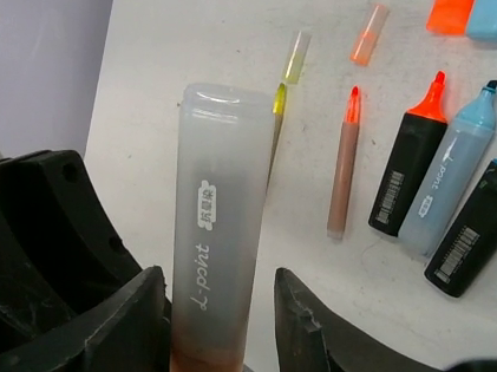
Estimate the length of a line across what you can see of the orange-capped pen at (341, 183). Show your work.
True size: about 10.8 cm
Edges: (334, 239), (356, 86)
Size in the image = sqrt((356 - 334)^2 + (239 - 86)^2) = 155 px
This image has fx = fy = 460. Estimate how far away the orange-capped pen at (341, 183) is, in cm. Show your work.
Distance = focal length * true size / size in the image = 460 * 10.8 / 155 = 32.1 cm
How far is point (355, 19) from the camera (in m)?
0.332
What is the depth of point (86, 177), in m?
0.181
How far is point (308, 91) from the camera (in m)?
0.363
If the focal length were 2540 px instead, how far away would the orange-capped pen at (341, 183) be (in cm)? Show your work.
Distance = focal length * true size / size in the image = 2540 * 10.8 / 155 = 177.0 cm
